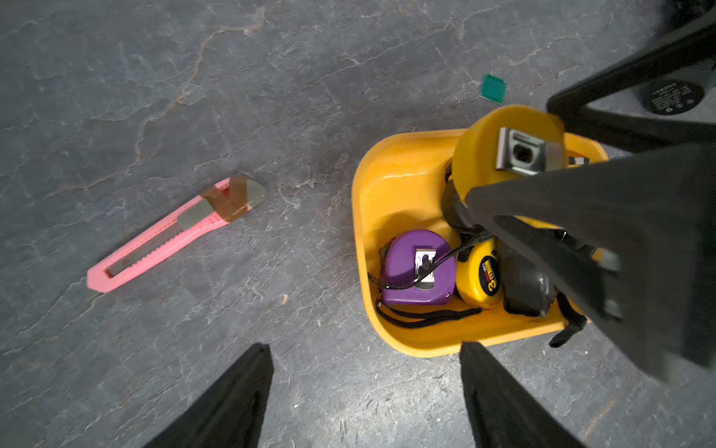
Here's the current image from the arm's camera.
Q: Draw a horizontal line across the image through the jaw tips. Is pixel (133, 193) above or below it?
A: above
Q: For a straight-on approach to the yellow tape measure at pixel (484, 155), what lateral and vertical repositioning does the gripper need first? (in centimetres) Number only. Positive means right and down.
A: +6.1, -5.8
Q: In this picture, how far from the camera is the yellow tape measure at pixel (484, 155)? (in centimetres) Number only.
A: 12.3
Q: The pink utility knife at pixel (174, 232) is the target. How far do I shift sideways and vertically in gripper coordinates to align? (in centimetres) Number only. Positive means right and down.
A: -16.3, +2.1
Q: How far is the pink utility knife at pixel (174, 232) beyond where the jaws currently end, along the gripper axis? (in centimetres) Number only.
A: 12.9
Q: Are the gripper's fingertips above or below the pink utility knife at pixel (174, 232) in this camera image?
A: below
